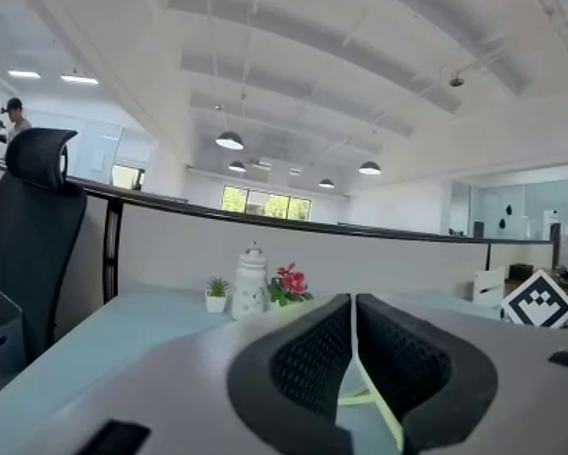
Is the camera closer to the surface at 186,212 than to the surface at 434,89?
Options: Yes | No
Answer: Yes
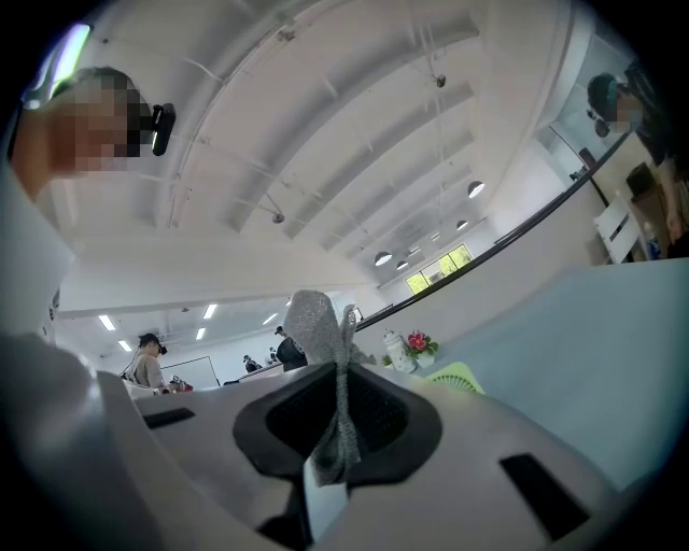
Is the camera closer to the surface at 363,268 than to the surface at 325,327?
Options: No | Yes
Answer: No
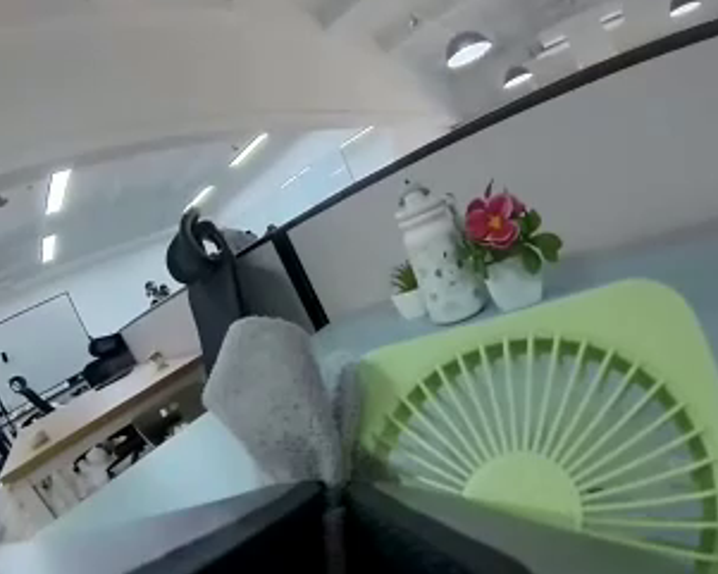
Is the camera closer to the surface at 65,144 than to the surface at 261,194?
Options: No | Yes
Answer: Yes
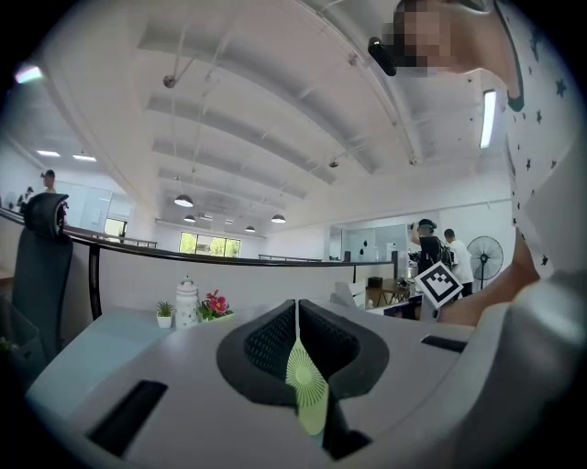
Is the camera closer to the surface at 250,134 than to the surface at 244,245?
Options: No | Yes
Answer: Yes
